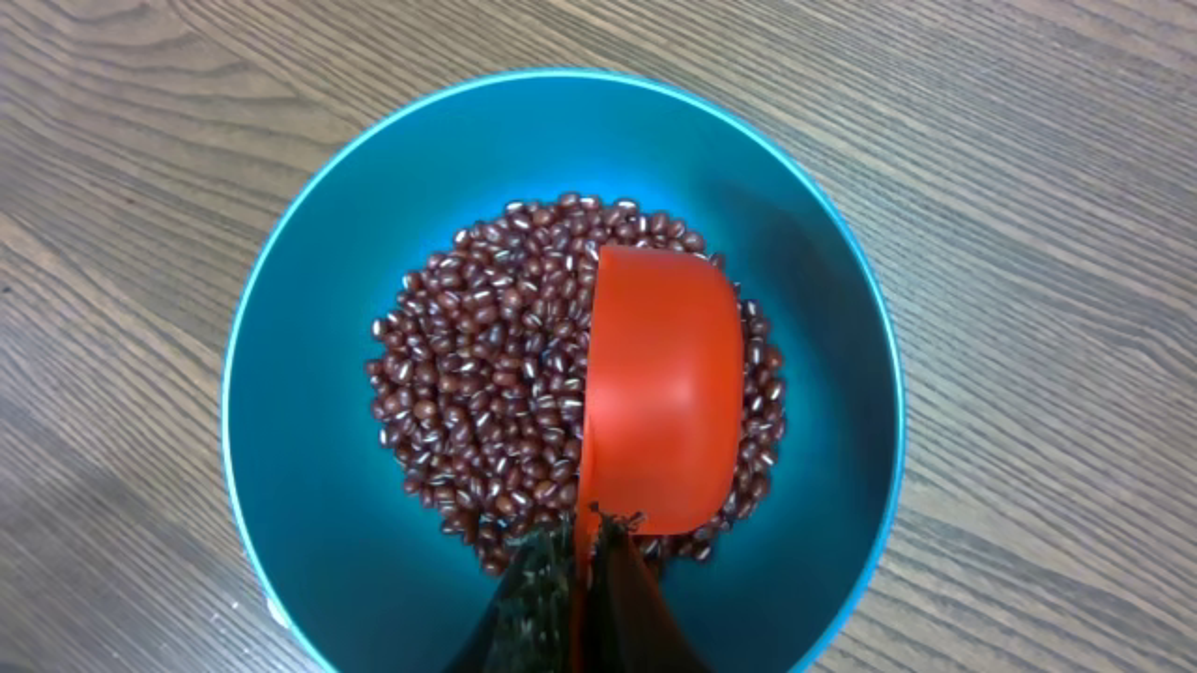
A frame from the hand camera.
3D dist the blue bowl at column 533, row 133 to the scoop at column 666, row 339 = 3.4 inches
